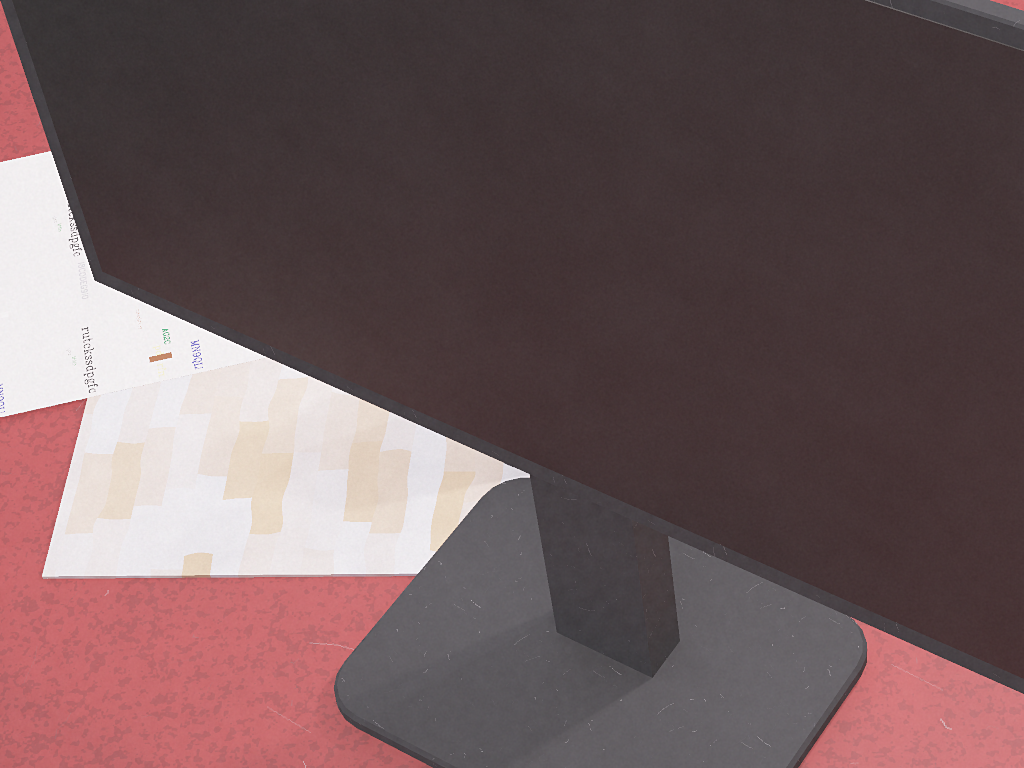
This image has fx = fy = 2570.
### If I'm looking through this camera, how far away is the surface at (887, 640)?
Depth: 1.24 metres.

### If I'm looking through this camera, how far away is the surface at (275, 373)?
Somewhere near 1.40 metres.

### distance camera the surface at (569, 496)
I'd say 1.15 metres.

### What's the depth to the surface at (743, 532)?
Looks like 1.07 metres.

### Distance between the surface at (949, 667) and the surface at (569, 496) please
About 0.21 metres.

